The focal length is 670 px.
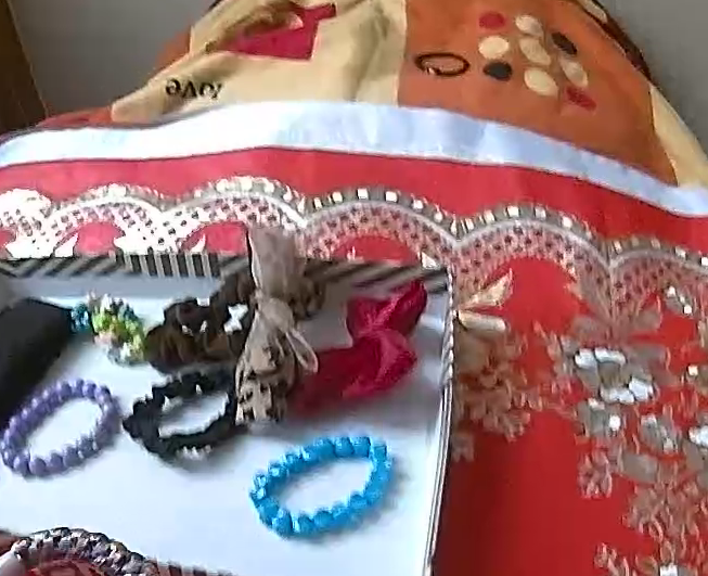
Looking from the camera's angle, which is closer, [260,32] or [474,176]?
[474,176]

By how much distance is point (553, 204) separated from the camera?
0.48m

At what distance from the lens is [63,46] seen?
2.882 feet

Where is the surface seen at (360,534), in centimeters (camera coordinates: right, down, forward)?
(0.5, 10.9, 28.7)

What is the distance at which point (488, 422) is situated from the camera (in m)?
0.35

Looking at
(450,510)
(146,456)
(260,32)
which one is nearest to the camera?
(450,510)

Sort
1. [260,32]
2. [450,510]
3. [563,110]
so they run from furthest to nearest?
1. [260,32]
2. [563,110]
3. [450,510]

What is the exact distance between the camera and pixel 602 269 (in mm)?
450

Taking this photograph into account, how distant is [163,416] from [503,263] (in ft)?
0.83

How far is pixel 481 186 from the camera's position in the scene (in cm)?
49.5

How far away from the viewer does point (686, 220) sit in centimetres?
48.7

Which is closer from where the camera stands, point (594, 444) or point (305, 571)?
point (305, 571)

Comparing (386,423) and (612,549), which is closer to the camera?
(612,549)

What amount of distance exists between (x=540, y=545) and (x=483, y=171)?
294mm

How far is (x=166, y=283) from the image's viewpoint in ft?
1.45

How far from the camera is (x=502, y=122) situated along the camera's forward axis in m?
0.52

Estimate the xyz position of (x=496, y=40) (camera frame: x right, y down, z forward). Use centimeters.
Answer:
(14.9, -24.5, 61.9)

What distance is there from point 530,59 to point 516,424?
38.5 centimetres

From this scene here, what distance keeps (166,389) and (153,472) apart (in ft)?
0.17

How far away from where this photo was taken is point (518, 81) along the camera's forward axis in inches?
22.33

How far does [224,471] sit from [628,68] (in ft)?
1.89

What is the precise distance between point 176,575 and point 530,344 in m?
0.26

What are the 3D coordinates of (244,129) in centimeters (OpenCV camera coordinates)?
(-8.3, -13.3, 54.4)
